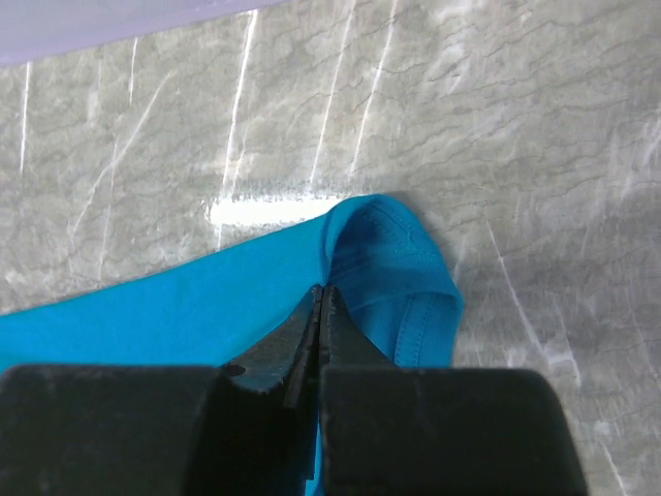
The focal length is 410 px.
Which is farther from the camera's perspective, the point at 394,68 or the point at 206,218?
the point at 206,218

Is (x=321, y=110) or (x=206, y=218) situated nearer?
(x=321, y=110)

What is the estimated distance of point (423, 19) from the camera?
0.491 ft

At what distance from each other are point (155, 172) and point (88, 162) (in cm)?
4.9

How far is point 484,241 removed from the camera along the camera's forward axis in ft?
0.503

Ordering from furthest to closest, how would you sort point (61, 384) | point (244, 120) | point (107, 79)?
1. point (107, 79)
2. point (244, 120)
3. point (61, 384)

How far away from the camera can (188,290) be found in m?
0.206

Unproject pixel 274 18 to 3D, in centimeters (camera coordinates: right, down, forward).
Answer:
(-2.7, -9.6, 17.1)

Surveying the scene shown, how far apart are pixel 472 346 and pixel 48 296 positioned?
0.826ft

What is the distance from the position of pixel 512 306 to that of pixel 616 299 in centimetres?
3.4

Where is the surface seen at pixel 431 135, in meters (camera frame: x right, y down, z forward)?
(0.035, -0.042, 0.155)

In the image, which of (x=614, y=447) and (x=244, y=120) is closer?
(x=614, y=447)

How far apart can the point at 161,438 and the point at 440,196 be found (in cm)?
14.1

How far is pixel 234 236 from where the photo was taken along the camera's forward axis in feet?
0.637

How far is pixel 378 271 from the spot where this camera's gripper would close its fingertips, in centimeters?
2.7

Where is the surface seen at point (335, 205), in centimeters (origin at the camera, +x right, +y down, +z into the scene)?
(-0.1, -1.7, 17.3)

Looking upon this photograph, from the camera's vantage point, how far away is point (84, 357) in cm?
24.2

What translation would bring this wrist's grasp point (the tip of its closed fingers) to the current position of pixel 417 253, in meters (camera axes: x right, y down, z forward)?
(0.036, -0.015, 0.008)

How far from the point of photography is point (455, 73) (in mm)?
148

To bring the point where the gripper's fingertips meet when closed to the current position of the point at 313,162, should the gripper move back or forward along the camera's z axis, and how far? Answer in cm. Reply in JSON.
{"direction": "forward", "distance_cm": 2.5}

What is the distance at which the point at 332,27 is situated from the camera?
0.533 ft

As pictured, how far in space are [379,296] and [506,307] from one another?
4.8 cm

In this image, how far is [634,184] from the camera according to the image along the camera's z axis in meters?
0.134

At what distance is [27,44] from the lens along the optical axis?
22.5cm

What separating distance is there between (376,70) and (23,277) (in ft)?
0.837

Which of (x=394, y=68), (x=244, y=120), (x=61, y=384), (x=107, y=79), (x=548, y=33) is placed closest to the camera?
(x=61, y=384)

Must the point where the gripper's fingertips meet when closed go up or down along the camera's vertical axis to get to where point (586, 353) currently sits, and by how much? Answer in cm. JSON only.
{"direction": "down", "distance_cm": 2.1}
